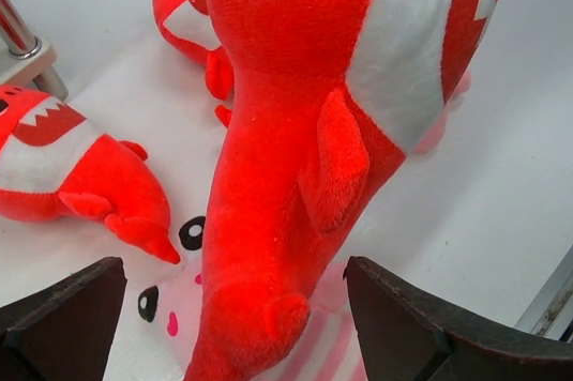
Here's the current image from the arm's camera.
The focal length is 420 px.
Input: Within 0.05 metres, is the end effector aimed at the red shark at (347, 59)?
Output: No
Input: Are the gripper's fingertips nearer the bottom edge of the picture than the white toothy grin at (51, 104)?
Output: Yes.
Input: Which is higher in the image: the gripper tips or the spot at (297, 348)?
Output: In the image, the gripper tips appear higher than the spot at (297, 348).
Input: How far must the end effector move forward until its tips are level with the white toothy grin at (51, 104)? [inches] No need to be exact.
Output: 8 inches.
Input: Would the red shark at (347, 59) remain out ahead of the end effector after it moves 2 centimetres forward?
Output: Yes
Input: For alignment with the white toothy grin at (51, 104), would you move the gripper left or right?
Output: Left for the white toothy grin at (51, 104).
